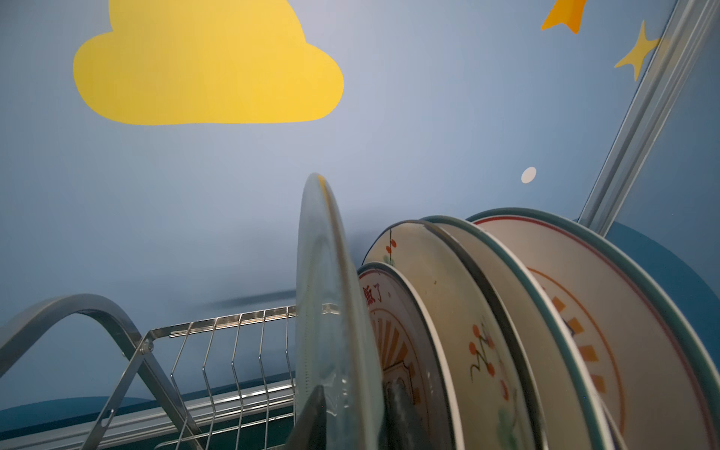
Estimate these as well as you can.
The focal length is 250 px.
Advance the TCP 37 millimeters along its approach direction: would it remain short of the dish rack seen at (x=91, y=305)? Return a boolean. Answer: true
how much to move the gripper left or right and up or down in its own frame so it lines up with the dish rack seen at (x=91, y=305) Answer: Shift 189 millimeters left and 29 millimeters down.
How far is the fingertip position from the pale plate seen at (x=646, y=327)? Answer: About 113 millimeters straight-line.
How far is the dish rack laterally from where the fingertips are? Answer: Maybe 189 millimeters left.
